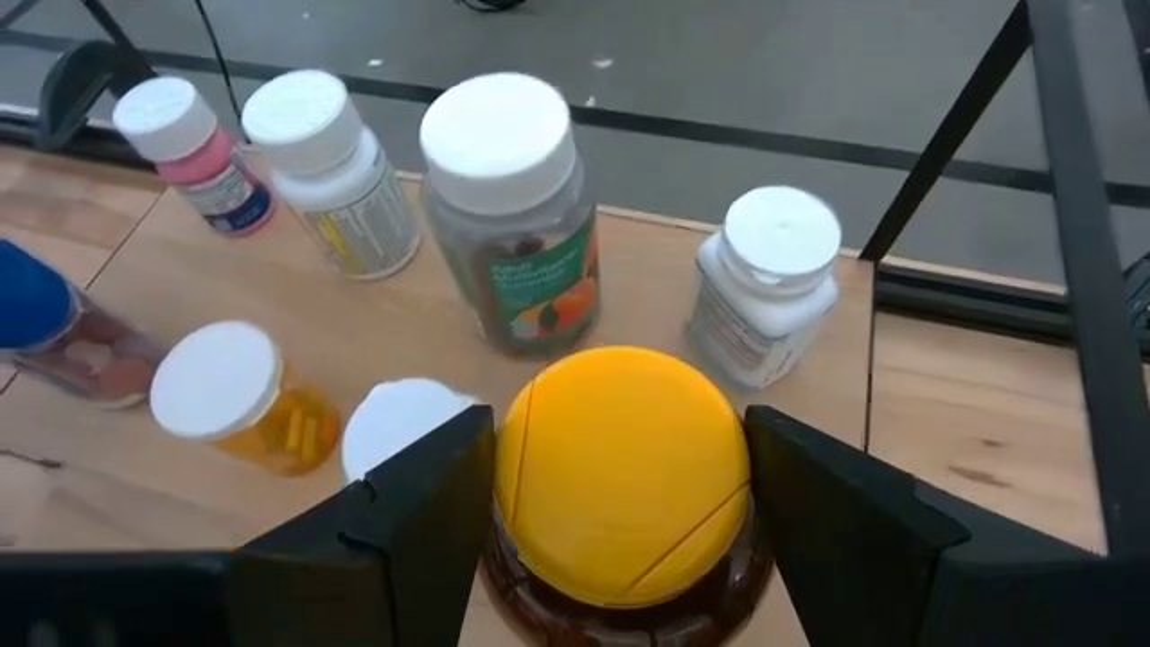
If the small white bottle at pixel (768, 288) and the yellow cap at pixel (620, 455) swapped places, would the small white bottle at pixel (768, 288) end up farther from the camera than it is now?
no

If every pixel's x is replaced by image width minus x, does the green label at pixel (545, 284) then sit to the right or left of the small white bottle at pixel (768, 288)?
right

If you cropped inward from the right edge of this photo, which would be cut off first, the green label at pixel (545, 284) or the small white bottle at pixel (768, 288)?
the small white bottle

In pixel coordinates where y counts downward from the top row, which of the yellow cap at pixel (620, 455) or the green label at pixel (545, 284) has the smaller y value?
the green label

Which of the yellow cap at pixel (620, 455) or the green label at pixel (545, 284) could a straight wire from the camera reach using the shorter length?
the yellow cap

